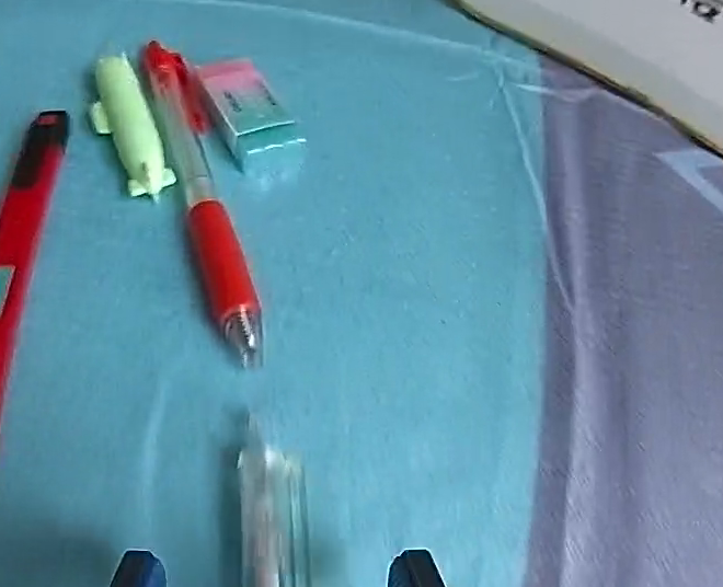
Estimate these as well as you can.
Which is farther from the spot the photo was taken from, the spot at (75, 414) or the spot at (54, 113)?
spot at (54, 113)
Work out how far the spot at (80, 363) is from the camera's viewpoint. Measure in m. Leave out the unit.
0.154
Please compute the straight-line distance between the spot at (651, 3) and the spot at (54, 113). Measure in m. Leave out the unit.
0.228
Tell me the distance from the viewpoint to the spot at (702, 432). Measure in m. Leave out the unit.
0.173
